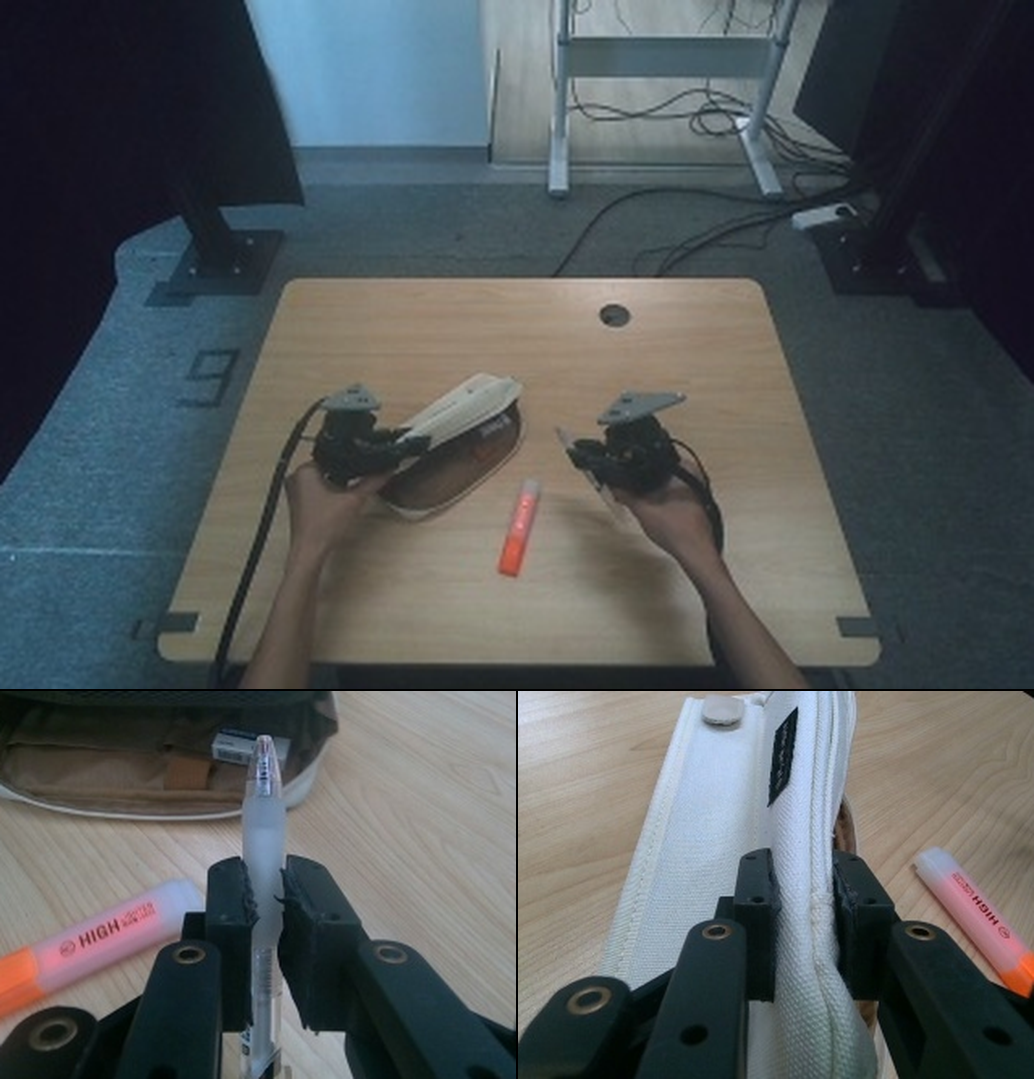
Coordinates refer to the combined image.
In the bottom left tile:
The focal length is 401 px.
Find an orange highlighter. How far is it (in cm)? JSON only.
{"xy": [71, 955], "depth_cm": 17.7}
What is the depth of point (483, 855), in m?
0.202
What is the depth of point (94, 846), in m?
0.223
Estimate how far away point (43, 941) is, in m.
0.184
